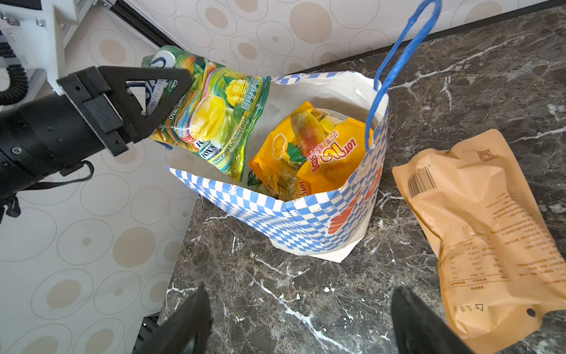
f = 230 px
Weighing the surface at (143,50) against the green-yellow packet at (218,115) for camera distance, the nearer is the green-yellow packet at (218,115).
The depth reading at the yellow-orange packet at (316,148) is 30.1 cm.
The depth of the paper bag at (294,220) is 25.6 cm.
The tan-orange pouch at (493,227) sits 27.7 cm from the camera.
